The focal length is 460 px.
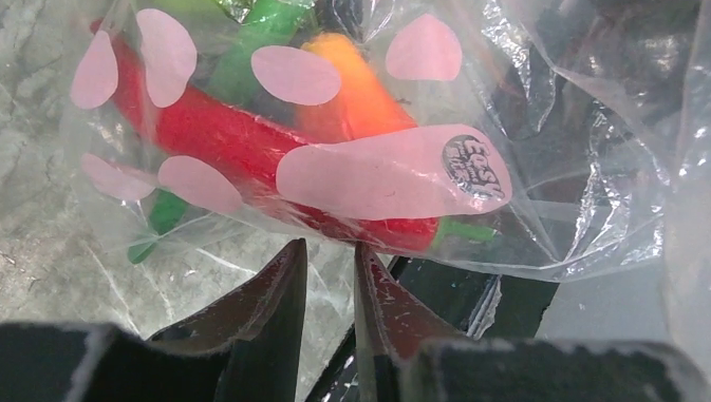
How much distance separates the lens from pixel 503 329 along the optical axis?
29.7cm

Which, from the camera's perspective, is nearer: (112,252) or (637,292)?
(112,252)

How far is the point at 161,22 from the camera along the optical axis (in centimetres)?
14.7

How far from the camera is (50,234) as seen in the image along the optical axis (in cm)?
18.9

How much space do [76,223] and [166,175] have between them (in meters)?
0.07

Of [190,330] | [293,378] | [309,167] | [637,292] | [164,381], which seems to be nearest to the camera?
[164,381]

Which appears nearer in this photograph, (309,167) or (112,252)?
(309,167)

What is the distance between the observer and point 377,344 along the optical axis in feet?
0.23

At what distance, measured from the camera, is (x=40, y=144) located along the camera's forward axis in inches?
7.37

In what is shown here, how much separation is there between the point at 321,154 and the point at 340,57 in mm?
35

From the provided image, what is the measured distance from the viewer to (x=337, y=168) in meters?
0.14

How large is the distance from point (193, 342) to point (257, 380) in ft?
0.04

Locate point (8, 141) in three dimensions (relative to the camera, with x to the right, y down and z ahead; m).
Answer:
(-0.142, -0.024, 0.182)

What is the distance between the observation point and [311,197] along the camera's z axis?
0.14 m

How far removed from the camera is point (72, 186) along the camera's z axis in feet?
0.62

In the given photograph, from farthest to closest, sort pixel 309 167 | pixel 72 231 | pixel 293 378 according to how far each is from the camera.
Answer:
pixel 72 231 → pixel 309 167 → pixel 293 378

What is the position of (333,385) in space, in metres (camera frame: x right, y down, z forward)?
(-0.012, 0.101, 0.248)

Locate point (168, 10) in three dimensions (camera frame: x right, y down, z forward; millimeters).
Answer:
(-62, -63, 148)

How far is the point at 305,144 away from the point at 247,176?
0.071ft

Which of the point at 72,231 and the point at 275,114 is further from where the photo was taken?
the point at 72,231

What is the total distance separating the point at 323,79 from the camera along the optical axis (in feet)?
0.48

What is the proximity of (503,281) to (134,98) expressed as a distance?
0.24 metres

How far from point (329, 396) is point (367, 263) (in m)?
0.16
